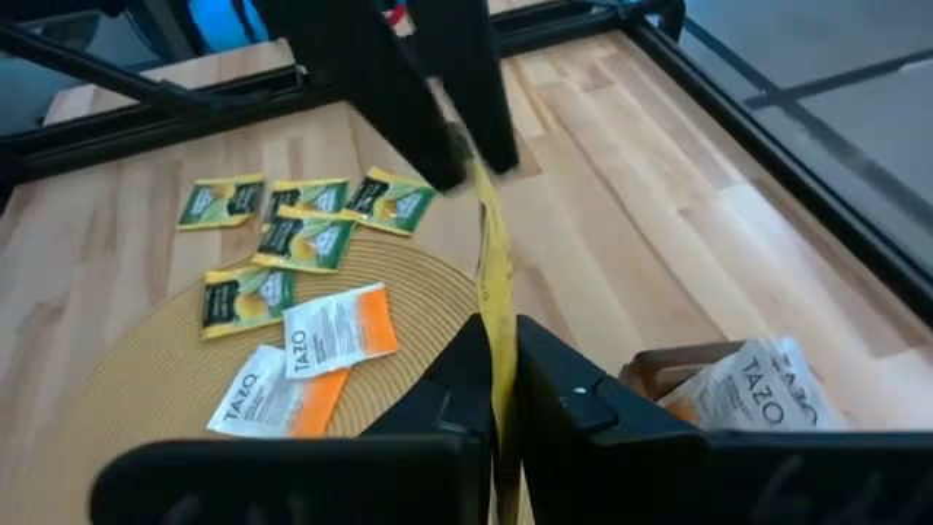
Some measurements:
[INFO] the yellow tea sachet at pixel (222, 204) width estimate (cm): 8
